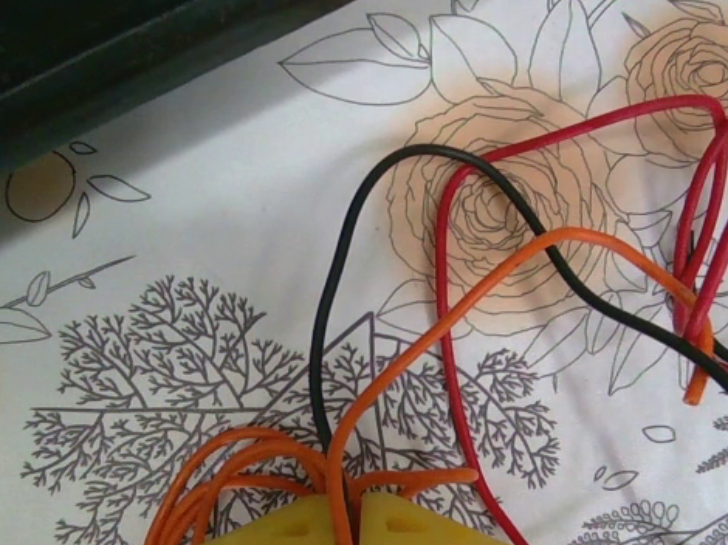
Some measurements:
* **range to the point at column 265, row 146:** 103 millimeters
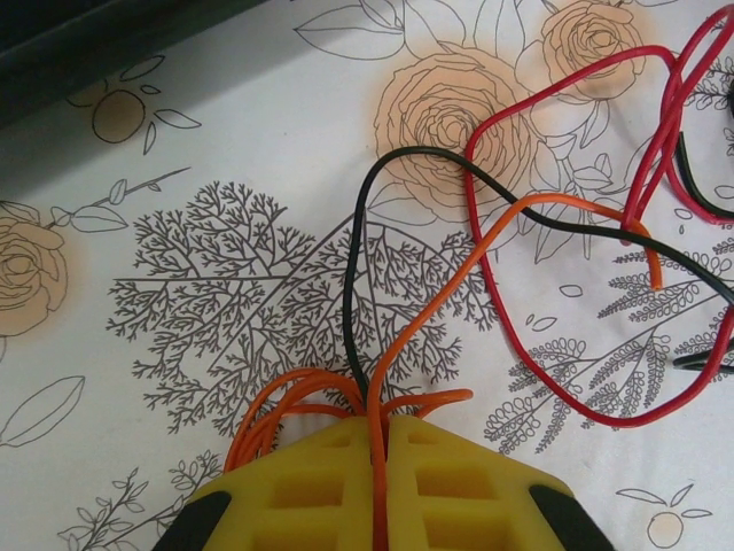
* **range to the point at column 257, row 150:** 102 millimeters
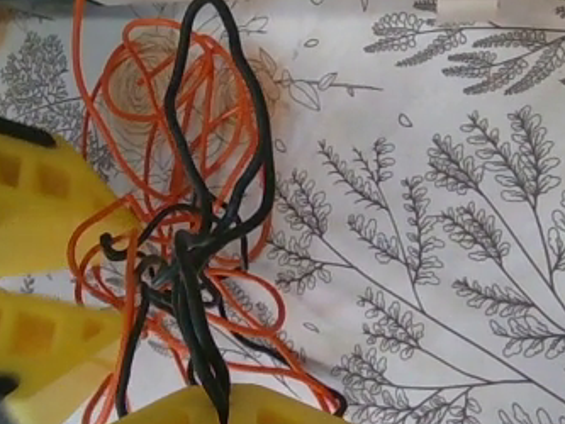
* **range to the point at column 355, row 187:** 176 millimeters
